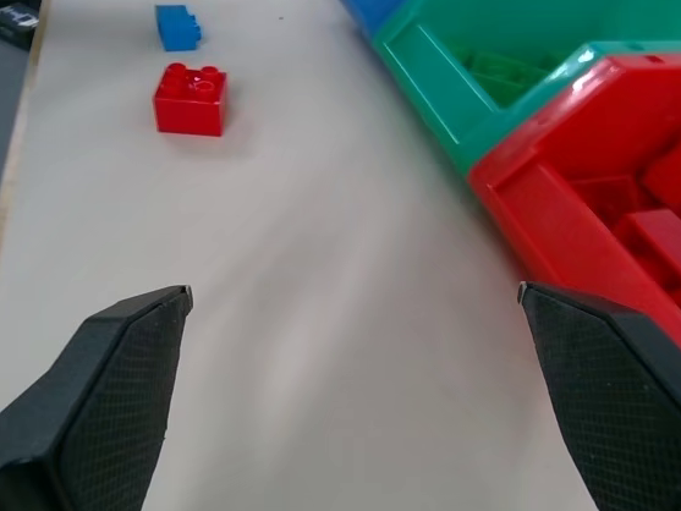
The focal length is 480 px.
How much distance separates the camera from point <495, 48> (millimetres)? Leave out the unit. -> 289
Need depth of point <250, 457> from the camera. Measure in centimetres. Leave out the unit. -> 14.9
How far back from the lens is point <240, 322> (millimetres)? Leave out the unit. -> 183
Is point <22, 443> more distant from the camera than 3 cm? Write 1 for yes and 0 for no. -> 1
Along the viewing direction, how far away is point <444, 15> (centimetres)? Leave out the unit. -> 26.4
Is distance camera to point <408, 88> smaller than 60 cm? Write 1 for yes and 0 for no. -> 1
